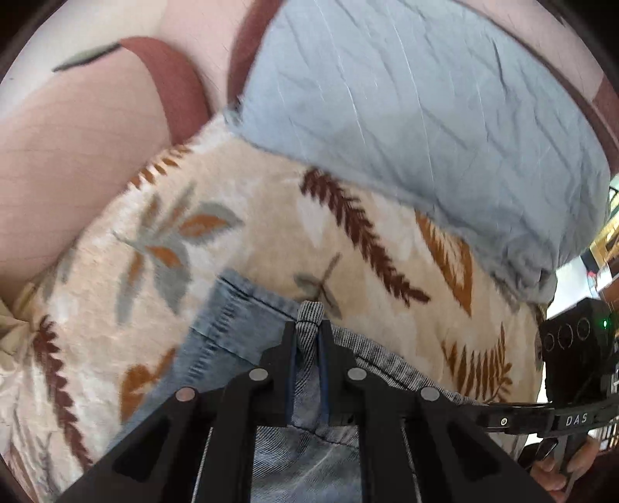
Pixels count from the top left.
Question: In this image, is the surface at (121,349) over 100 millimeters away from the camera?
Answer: yes

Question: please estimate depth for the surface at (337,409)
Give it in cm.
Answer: Estimated at 6.5 centimeters.

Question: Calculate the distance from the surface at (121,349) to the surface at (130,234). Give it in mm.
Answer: That's roughly 131 millimeters.

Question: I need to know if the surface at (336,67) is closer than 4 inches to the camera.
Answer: no

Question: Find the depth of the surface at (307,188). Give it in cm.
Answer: Looks like 28.5 centimeters.

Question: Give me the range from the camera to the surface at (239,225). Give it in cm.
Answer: I'd say 24.1 centimeters.

